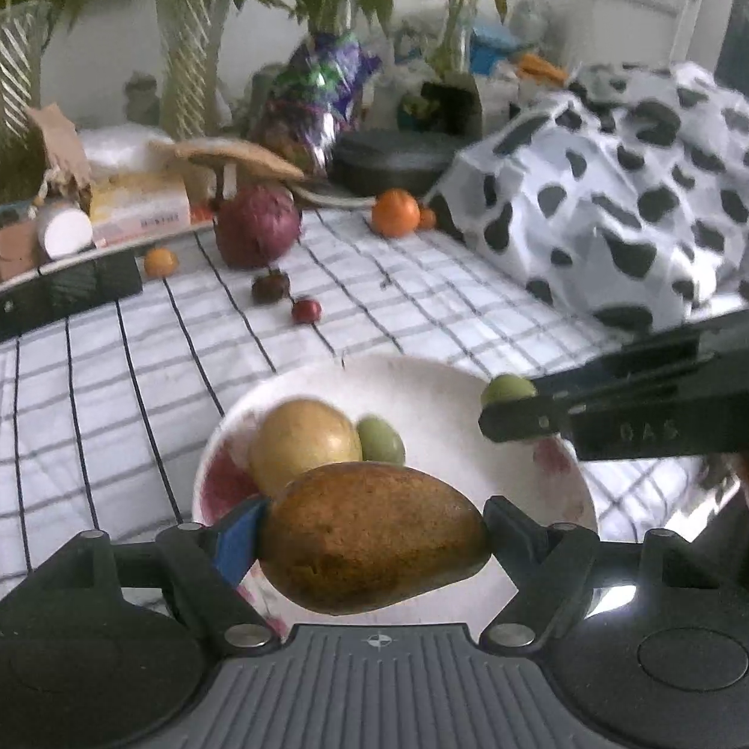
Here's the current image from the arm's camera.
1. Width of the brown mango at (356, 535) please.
About 4.5 centimetres
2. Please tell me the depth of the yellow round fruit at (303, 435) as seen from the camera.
About 19.1 centimetres
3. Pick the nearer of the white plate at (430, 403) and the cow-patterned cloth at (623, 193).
The white plate
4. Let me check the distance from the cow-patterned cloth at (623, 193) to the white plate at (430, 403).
About 45.4 centimetres
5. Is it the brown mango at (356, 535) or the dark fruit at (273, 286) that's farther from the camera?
The dark fruit
